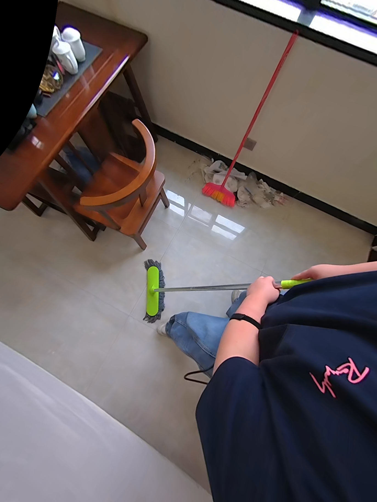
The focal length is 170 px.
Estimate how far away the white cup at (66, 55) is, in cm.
81.4
